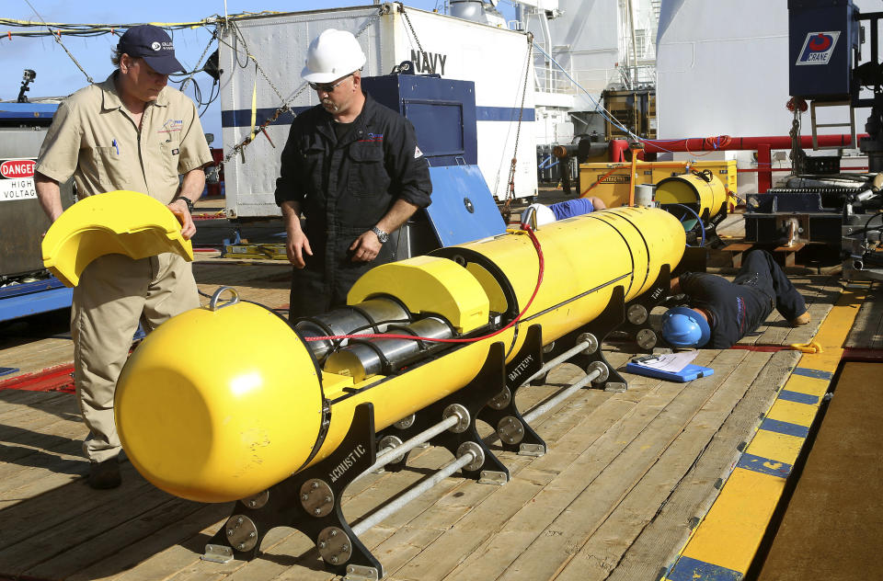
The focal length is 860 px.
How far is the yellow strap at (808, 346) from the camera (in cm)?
574.6
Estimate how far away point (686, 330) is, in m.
5.688
